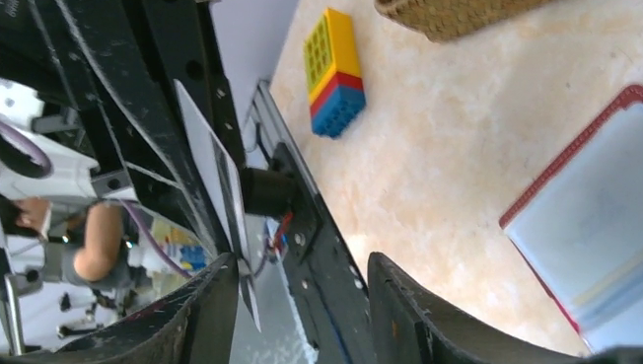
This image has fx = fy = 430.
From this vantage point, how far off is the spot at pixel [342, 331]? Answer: 16.4 inches
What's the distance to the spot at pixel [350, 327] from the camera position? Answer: 16.0 inches
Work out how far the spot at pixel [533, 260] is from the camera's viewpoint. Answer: 9.6 inches
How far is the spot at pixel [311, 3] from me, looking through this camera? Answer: 24.9 inches
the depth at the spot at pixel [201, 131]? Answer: 6.8 inches
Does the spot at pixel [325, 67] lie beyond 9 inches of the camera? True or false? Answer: True
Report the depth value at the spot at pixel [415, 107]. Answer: 14.8 inches
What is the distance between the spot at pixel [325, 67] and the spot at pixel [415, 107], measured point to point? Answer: 5.4 inches
